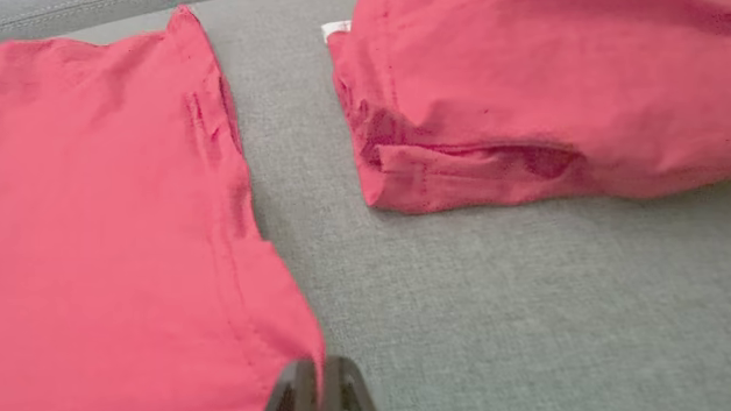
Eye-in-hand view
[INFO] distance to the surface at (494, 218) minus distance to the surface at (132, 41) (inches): -4
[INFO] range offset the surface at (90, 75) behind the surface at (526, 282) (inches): 4
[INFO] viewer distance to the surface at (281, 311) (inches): 6
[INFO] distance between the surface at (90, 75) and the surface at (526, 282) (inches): 10
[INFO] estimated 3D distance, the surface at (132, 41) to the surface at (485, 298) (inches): 10
